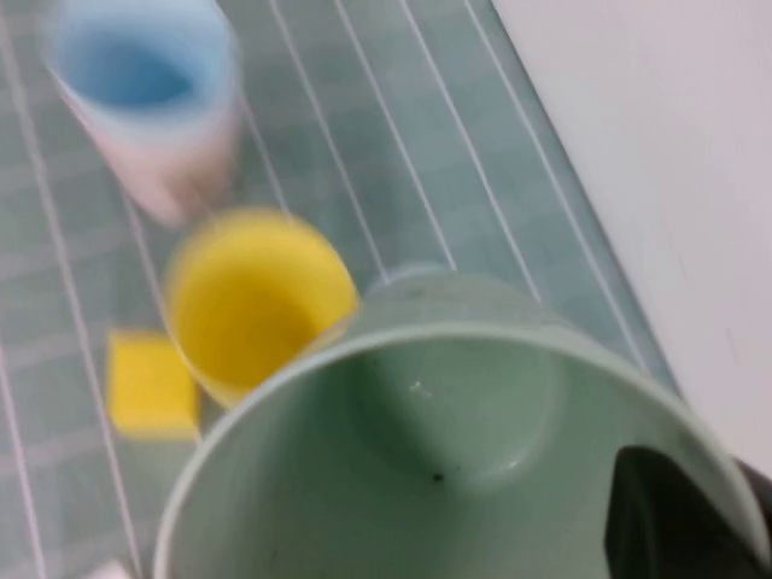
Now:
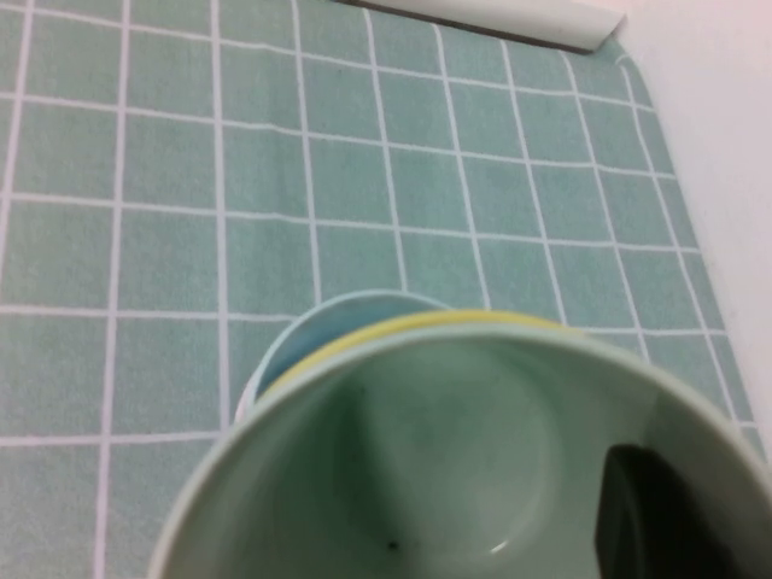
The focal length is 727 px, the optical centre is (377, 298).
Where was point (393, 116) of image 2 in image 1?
out of view
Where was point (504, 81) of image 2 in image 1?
out of view
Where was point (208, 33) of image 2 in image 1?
out of view
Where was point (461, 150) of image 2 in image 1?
out of view
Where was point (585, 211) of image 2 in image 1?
out of view
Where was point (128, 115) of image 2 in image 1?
out of view
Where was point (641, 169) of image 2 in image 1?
out of view
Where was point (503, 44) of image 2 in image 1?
out of view
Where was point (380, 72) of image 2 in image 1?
out of view
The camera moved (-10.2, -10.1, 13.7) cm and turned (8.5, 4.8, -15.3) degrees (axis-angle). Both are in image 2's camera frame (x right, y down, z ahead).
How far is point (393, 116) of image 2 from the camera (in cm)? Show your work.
In image 1: out of view, so can't triangulate
Depth ≈ 37.1 cm
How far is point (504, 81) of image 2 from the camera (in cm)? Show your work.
In image 1: out of view, so can't triangulate
Depth ≈ 41.3 cm
